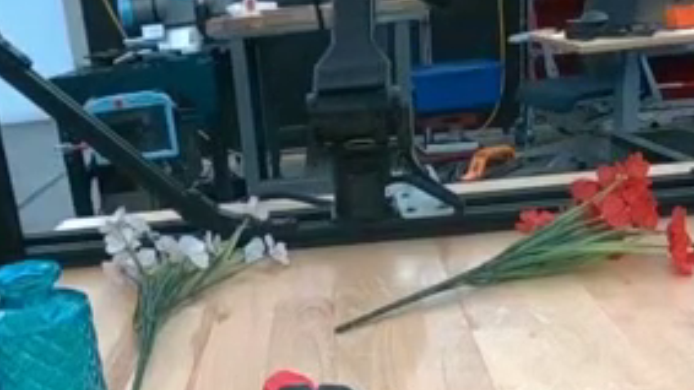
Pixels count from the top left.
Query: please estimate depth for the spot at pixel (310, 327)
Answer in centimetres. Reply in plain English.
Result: I'd say 57.3 cm.
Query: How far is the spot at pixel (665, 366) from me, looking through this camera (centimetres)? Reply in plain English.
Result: The camera is 48.6 cm from the spot at pixel (665, 366).
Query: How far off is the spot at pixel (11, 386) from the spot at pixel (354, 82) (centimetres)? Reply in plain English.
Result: Roughly 46.3 cm.
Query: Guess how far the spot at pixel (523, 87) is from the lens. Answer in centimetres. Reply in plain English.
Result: Estimated at 381.1 cm.
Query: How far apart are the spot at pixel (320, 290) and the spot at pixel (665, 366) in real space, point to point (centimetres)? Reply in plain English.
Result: approx 26.4 cm
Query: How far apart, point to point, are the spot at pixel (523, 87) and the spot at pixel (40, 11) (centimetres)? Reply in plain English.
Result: 311.9 cm or so.
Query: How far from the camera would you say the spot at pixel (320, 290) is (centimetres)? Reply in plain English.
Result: Estimated at 64.2 cm.
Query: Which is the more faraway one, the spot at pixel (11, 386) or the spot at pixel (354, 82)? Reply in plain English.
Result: I think the spot at pixel (354, 82).
